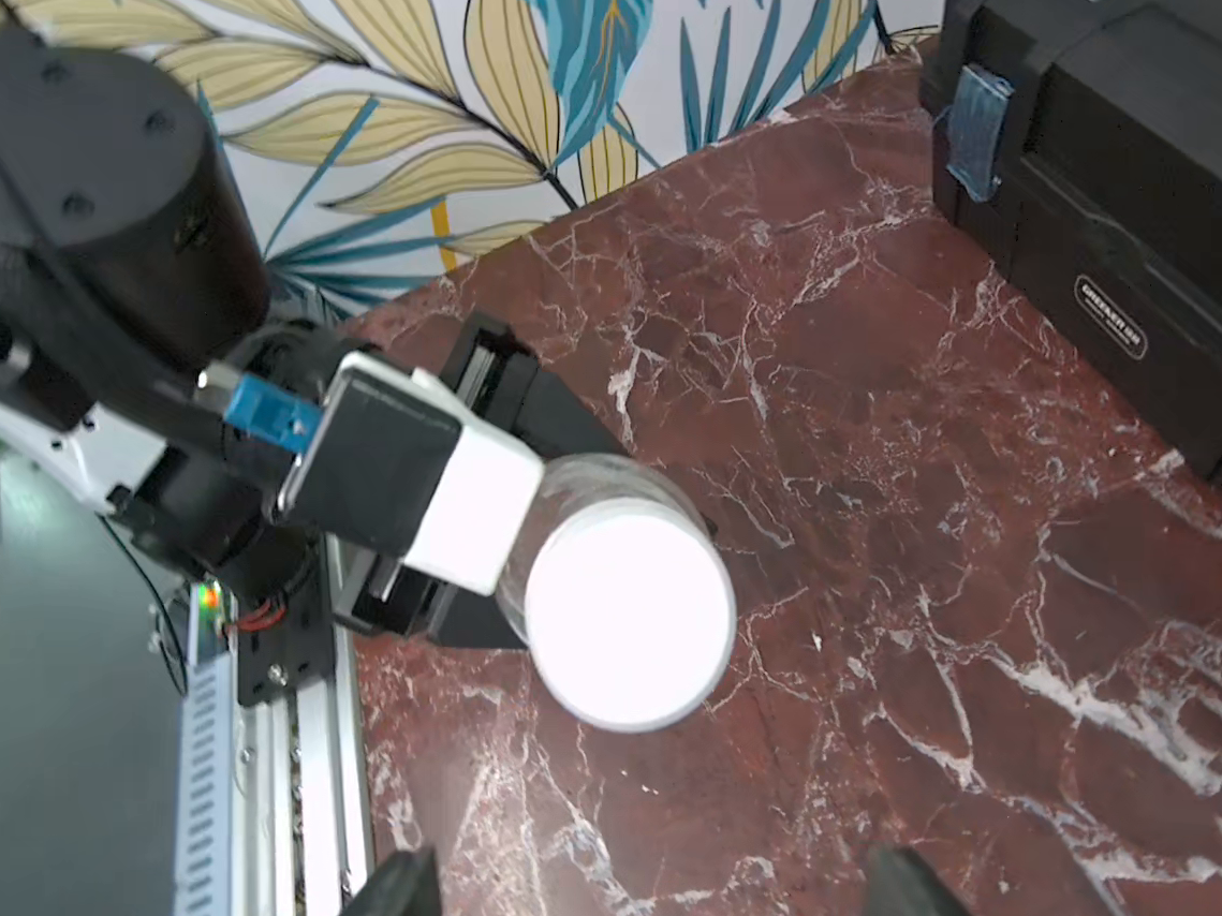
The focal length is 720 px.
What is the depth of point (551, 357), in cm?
62.3
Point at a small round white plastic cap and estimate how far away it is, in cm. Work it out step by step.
Position in the image: (630, 588)
Edges: (577, 511), (680, 717)
Size in pixels = sqrt((680 - 577)^2 + (717 - 511)^2) = 230 px
True size: about 3.9 cm
Depth = focal length * true size / size in pixels = 720 * 3.9 / 230 = 12.2 cm
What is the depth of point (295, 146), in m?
0.655
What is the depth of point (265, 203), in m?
0.683
